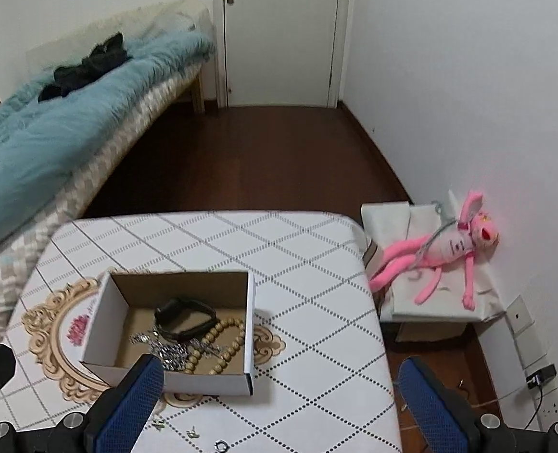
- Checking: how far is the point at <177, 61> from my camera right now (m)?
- About 1.295 m.
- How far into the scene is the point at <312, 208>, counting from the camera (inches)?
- About 49.2 in.
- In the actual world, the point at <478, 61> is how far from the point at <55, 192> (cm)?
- About 117.0 cm.
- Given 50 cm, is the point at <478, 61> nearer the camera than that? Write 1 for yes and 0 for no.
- 0
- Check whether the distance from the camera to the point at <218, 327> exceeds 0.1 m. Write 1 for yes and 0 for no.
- 1
